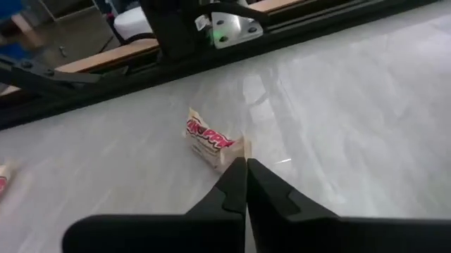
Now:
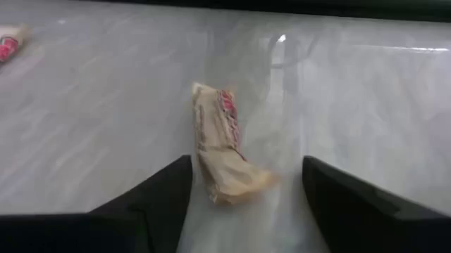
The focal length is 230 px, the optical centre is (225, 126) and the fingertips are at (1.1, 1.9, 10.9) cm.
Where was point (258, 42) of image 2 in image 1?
[226, 93]
